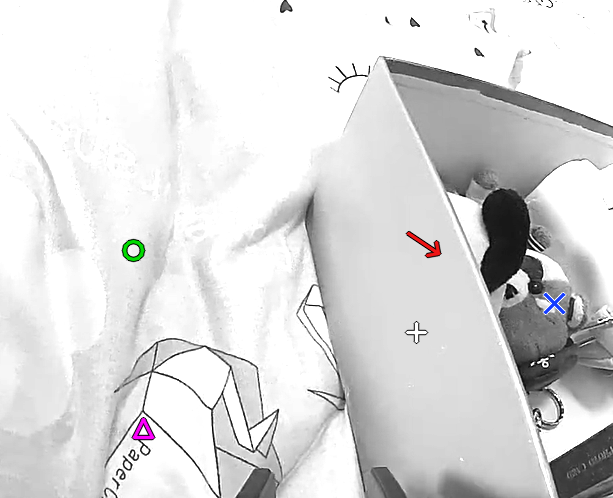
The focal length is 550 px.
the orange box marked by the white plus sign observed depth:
0.202 metres.
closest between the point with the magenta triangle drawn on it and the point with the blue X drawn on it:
The point with the magenta triangle drawn on it.
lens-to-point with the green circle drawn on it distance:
0.230 metres.
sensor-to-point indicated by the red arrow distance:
0.192 metres.
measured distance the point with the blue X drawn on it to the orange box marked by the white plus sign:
0.111 metres.
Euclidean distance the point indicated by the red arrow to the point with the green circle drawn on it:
0.127 metres.
